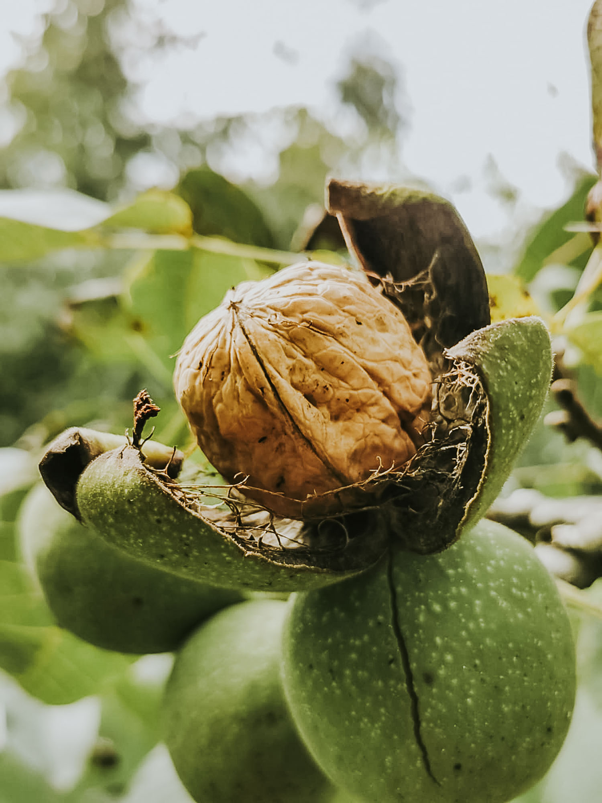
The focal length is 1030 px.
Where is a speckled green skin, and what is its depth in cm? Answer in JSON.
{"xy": [175, 530], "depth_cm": 12.0}
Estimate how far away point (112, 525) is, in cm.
12.3
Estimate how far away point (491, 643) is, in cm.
13.4
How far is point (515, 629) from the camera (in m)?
0.136
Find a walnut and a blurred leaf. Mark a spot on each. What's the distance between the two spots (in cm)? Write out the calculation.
Walnut: at (304, 388), depth ≈ 13.6 cm
Blurred leaf: at (223, 208), depth ≈ 22.8 cm
Difference in the image plane ≈ 4.4 cm
Depth difference = 22.8 - 13.6 = 9.2 cm
Distance = √(difference in the image plane² + depth difference²) = √(4.4² + 9.2²) = 10.2 cm
